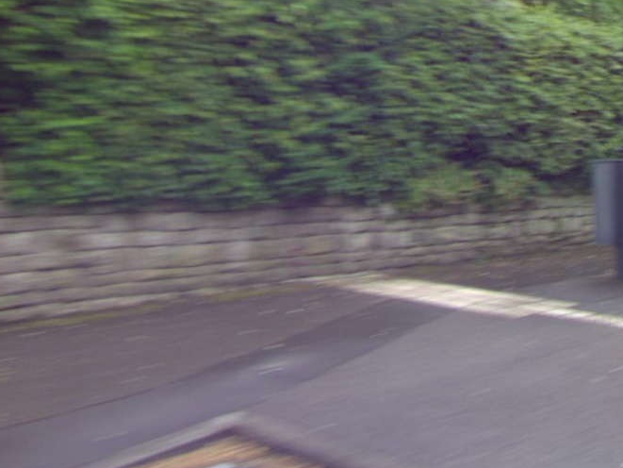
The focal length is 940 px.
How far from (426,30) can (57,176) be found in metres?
4.40

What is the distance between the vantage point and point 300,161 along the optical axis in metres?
8.42

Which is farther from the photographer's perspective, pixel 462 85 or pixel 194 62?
pixel 462 85

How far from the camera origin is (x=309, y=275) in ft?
29.6

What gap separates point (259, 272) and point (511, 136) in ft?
12.4

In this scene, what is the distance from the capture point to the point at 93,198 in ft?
24.2

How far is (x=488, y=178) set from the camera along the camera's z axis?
35.5 feet

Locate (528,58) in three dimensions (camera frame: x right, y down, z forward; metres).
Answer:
(2.53, -1.96, 10.77)

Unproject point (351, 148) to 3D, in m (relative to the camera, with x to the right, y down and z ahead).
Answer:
(0.39, -0.81, 9.15)

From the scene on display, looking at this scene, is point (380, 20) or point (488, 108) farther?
point (488, 108)

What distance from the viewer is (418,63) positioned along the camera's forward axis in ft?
31.1

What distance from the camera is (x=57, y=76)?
7.04 meters

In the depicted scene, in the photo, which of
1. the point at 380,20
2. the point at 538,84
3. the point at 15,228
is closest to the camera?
the point at 15,228

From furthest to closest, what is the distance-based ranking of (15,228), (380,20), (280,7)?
(380,20) > (280,7) > (15,228)

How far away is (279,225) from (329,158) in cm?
77

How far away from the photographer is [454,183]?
10.2 meters

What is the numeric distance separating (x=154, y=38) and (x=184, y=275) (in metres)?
1.98

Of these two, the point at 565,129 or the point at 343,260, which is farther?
the point at 565,129

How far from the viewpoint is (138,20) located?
7.45m

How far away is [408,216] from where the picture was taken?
9.89 m

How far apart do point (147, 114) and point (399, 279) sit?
9.73 ft

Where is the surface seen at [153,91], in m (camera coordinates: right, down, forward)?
(-1.29, -1.11, 7.56)

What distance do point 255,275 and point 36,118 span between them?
8.06ft
